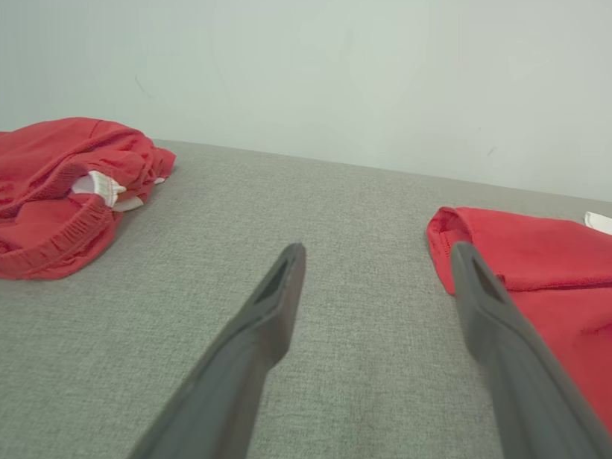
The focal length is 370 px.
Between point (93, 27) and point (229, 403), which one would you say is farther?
point (93, 27)

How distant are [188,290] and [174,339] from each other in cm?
3.8

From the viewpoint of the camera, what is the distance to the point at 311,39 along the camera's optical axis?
56.2cm

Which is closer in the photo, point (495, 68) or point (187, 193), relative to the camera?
point (187, 193)

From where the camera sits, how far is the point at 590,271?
0.735 feet

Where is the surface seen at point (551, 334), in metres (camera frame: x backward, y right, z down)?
(-0.177, 0.137, 0.059)

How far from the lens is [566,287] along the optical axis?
0.697 ft

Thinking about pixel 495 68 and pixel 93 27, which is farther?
pixel 93 27

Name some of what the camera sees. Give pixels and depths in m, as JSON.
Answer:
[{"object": "red garment", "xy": [22, 200], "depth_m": 0.280}]

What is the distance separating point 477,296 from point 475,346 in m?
0.01

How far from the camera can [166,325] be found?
0.745 feet

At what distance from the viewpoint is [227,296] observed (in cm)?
24.4

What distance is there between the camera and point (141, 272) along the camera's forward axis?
0.26m

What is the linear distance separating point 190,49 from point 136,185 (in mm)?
373

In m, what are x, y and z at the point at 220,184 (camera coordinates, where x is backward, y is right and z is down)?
(-0.377, -0.082, -0.044)

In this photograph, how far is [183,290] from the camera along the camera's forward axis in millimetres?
250

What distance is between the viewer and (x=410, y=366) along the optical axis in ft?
0.65

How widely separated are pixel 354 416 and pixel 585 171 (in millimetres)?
660
